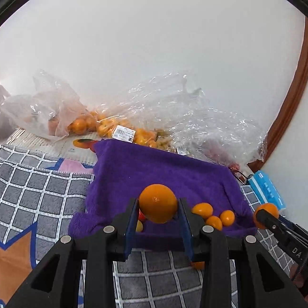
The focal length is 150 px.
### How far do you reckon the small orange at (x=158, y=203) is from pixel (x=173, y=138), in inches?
11.4 in.

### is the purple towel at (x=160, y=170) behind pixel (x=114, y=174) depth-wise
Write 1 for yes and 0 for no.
1

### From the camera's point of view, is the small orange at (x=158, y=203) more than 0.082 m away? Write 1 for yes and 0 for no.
1

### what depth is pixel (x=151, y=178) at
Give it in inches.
11.7 in.

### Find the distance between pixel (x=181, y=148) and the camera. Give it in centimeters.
37.7 cm.

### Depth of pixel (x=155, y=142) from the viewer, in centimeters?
38.2 cm.

